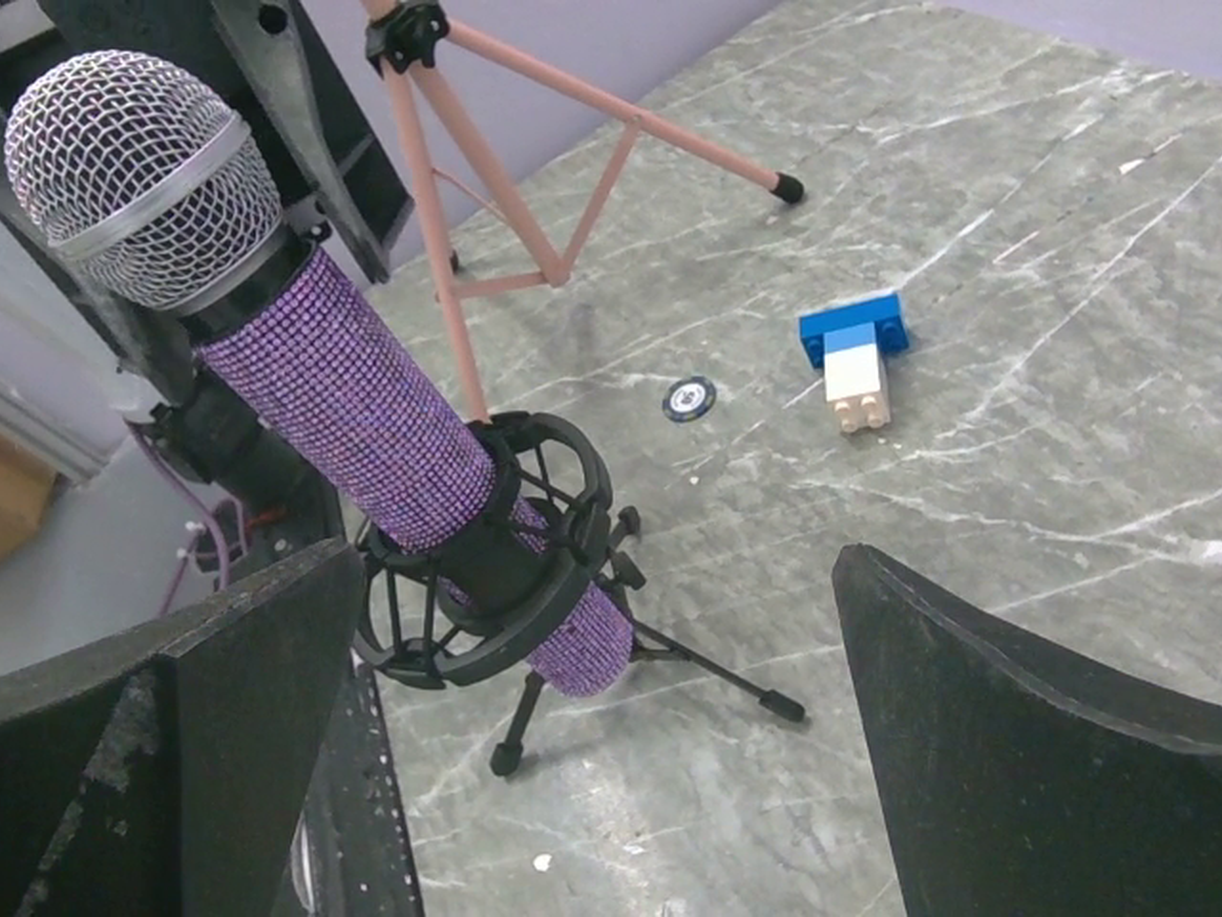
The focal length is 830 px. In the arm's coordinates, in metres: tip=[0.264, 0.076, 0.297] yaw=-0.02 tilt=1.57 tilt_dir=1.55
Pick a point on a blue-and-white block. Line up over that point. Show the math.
Blue-and-white block: pixel (852, 354)
Where the gripper would land: (900, 901)
Error right in the picture ≈ 0.037 m (measured parallel to the ground, though from here the point appears left of the landing spot)
Error up in the picture ≈ 0.295 m
Picture right, in the arm's axes = (cos(yaw), sin(yaw)) = (cos(-0.02), sin(-0.02)) = (1.000, -0.020)
Picture up, in the arm's axes = (-sin(yaw), cos(yaw)) = (0.020, 1.000)
Move = error right × picture right + error up × picture up = 0.037 × (1.000, -0.020) + 0.295 × (0.020, 1.000) = (0.043, 0.294) m
Target = tip + move = (0.264, 0.076) + (0.043, 0.294) = (0.307, 0.370) m
Distance to move = √(0.043² + 0.294²) = 0.297 m
Lined up already (within 0.02 m)? 0.297 ≥ 0.02, so no
